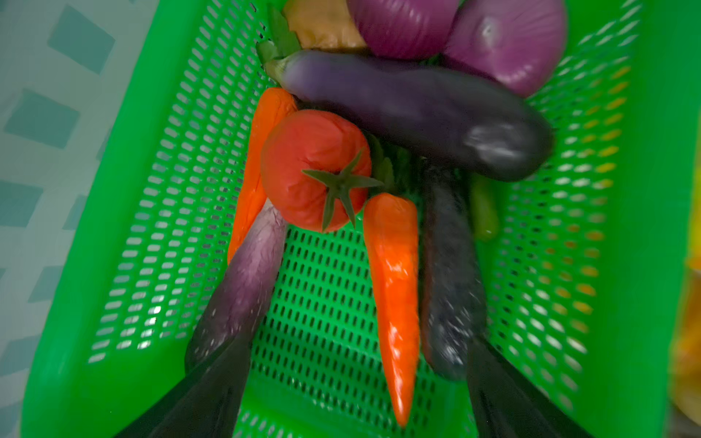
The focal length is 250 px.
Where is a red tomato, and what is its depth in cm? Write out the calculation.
Location: (311, 166)
Endpoints: (275, 207), (347, 121)
Apparent span = √((347 − 275)² + (207 − 121)²) = 112 px
Physical span ≈ 6.6 cm
Distance = focal length × physical span ÷ apparent span = 250 × 6.6 ÷ 112 = 14.7 cm
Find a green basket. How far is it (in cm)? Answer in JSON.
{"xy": [170, 190], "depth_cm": 16.0}
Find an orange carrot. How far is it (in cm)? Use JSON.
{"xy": [395, 289], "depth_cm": 16.0}
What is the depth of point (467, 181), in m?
0.174
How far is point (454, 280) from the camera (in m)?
0.149
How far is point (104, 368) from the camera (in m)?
0.143
